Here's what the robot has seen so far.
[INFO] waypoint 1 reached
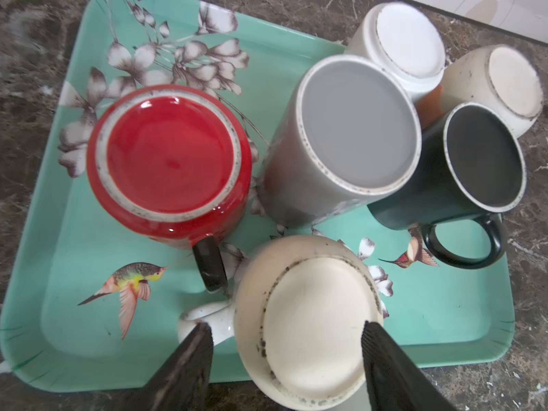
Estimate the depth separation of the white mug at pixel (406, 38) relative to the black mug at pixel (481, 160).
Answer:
25 mm
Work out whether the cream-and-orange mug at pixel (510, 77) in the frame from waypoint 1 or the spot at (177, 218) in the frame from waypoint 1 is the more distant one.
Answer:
the cream-and-orange mug at pixel (510, 77) in the frame from waypoint 1
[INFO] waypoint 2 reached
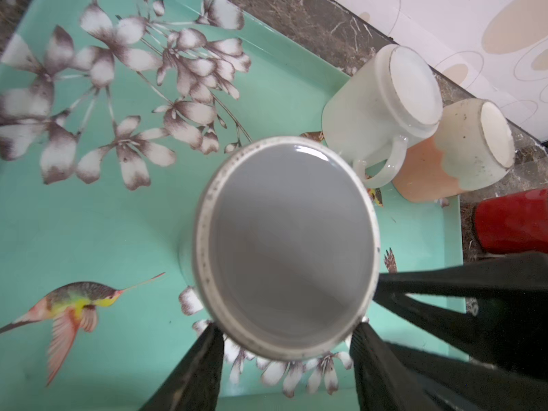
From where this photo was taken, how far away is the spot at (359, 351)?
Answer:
84 mm
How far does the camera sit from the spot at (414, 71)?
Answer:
192 mm
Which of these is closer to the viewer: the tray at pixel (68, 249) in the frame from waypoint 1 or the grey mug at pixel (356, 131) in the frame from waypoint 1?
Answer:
the grey mug
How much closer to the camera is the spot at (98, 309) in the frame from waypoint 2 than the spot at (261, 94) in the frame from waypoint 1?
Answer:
89 mm
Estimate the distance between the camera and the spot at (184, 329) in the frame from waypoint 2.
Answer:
164 mm
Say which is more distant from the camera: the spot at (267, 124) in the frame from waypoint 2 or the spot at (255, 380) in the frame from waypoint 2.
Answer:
the spot at (267, 124) in the frame from waypoint 2
